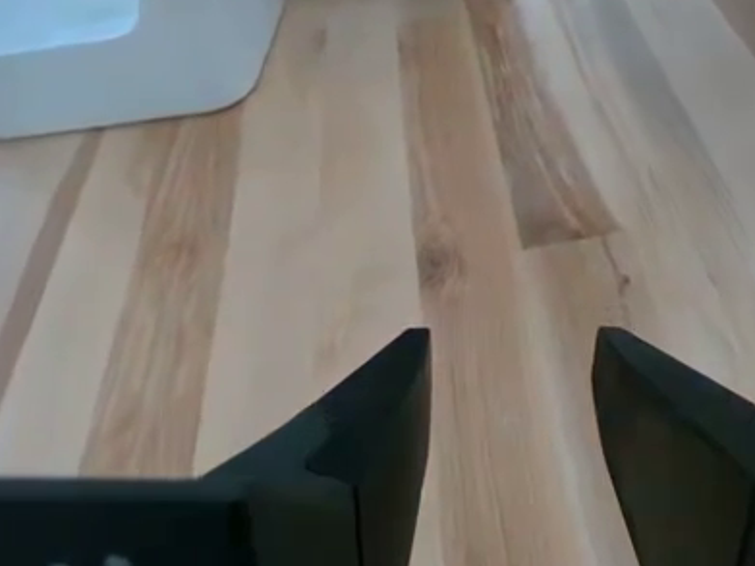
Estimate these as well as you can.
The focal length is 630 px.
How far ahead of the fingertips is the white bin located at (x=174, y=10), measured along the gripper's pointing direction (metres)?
about 0.234 m

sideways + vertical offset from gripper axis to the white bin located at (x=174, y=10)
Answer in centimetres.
15.1 cm left, then 5.8 cm up

